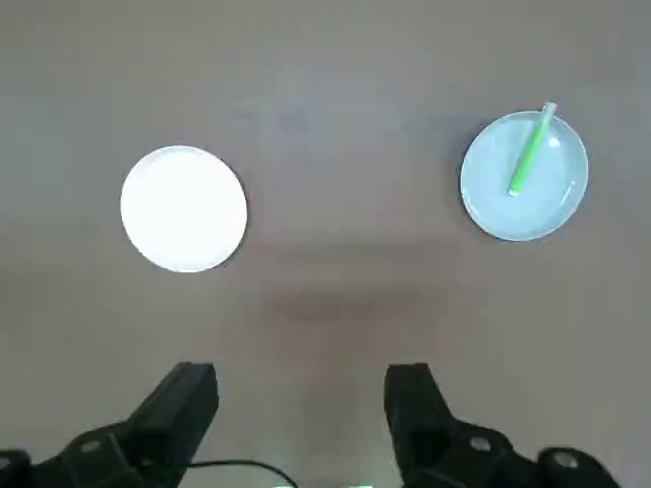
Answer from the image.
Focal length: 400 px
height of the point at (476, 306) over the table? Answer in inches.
0.0
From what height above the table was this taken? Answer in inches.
23.2
